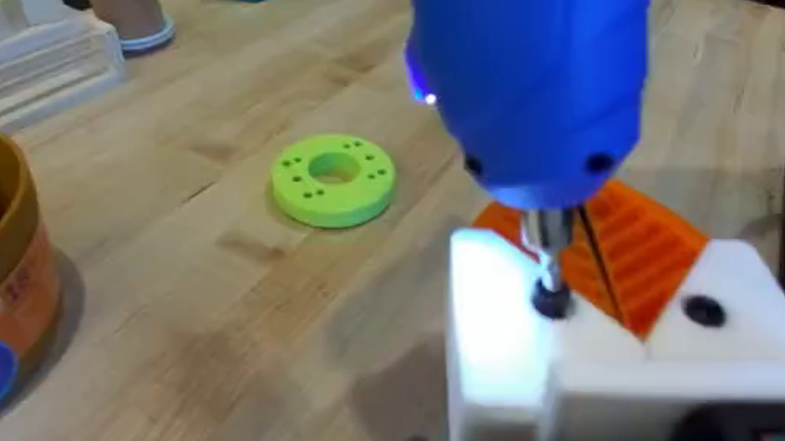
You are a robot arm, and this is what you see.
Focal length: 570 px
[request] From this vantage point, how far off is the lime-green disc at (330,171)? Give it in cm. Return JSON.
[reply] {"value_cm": 43.4}
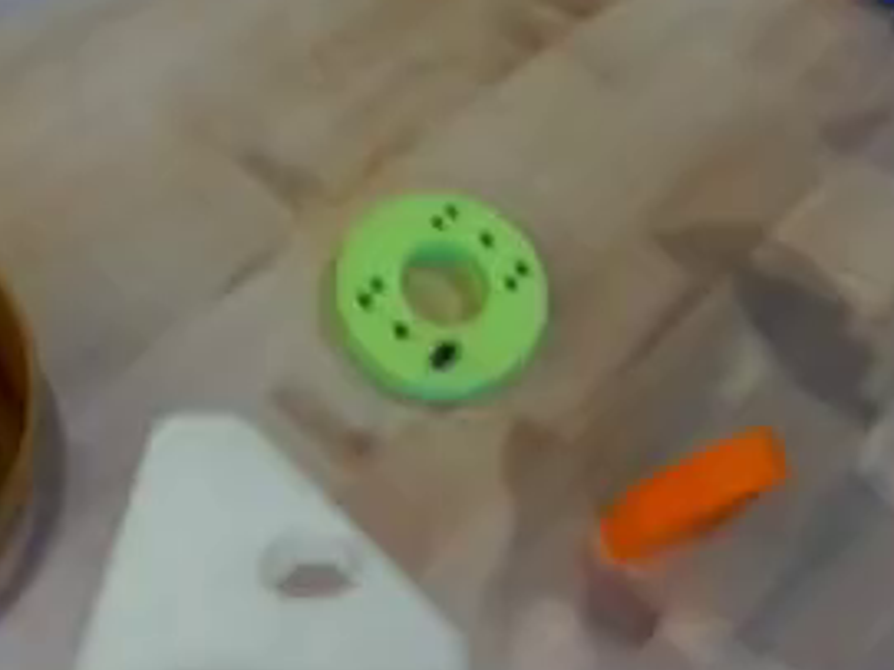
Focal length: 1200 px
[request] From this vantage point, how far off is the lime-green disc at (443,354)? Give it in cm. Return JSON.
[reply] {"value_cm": 48.2}
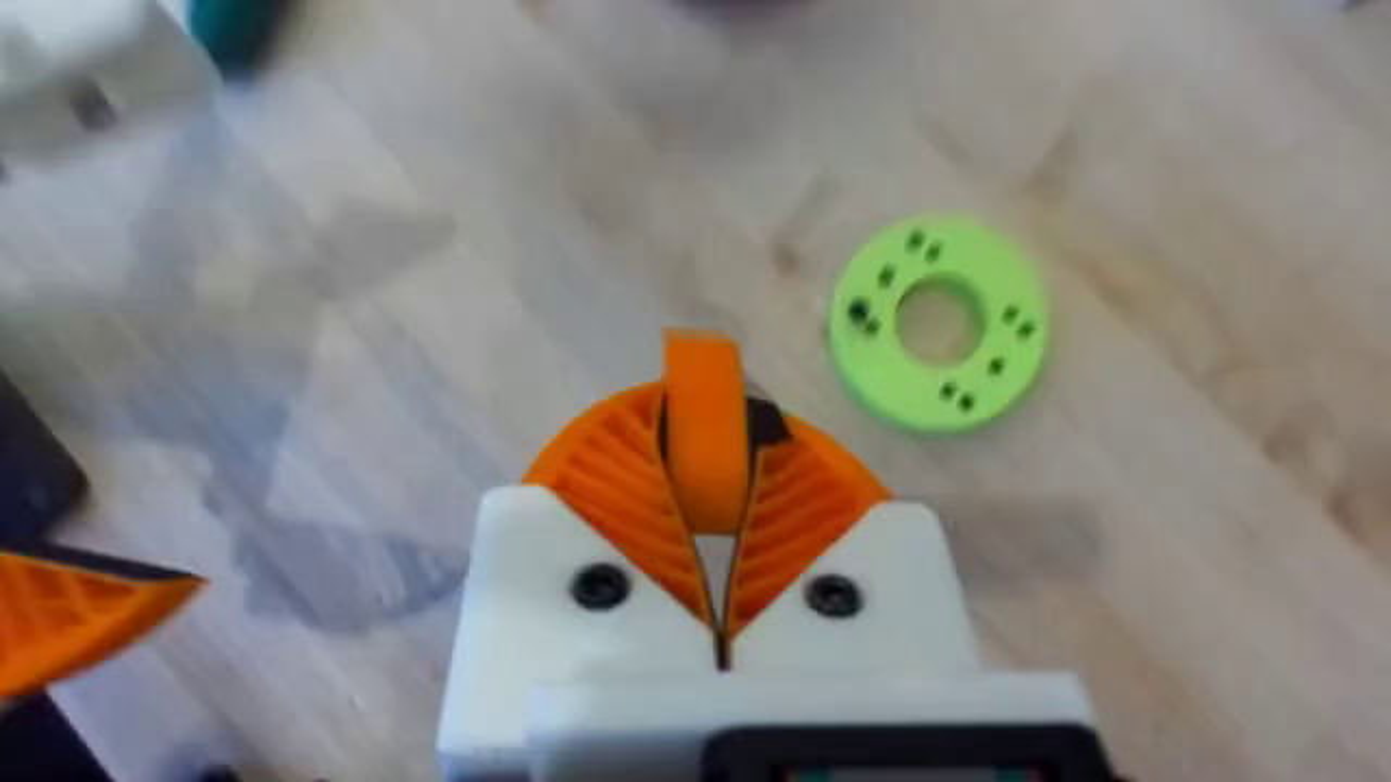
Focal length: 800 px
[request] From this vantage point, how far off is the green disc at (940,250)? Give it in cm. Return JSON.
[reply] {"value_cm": 32.8}
